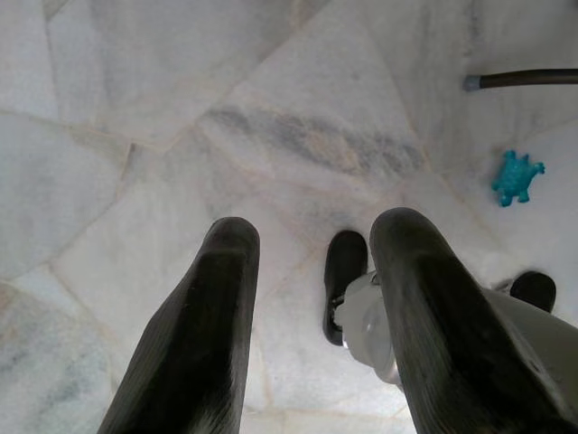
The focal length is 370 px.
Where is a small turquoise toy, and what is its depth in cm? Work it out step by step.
Position in the image: (517, 174)
Endpoints: (501, 205), (528, 155)
Size in the image = sqrt((528 - 501)^2 + (205 - 155)^2) = 57 px
Real size ≈ 9.6 cm
Distance from the camera = focal length * real size / size in the image = 370 * 9.6 / 57 = 62.3 cm
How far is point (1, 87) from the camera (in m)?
0.664
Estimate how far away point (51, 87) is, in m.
0.658
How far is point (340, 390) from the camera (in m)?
0.645
